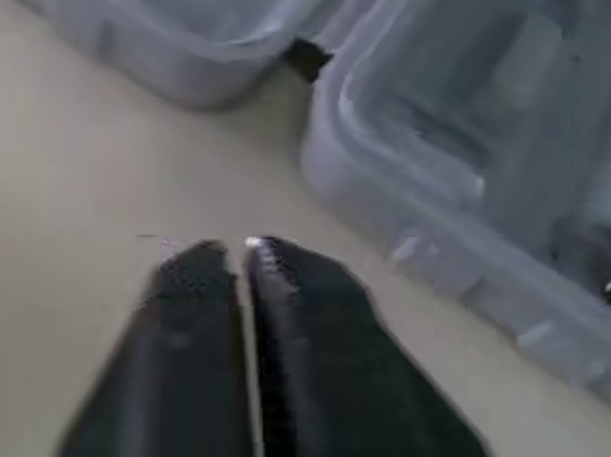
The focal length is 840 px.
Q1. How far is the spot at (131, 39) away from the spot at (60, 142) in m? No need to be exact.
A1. Approximately 0.02 m

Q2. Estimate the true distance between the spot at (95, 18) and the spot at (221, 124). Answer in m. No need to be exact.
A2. Approximately 0.03 m

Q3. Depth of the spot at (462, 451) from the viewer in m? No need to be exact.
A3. Approximately 0.07 m

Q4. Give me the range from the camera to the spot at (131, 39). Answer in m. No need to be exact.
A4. Approximately 0.15 m

